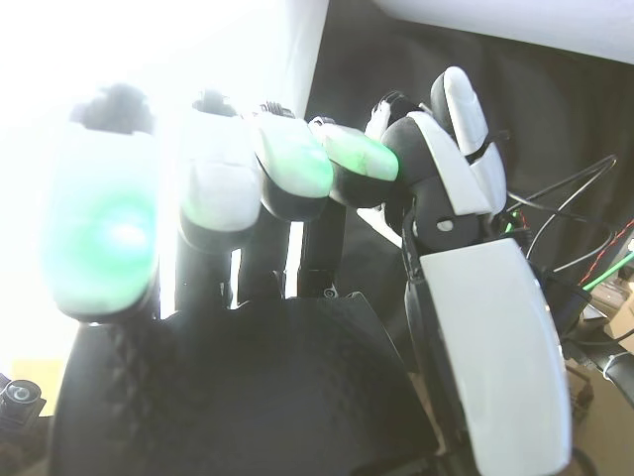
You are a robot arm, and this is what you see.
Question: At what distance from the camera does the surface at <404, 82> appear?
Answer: 668 mm

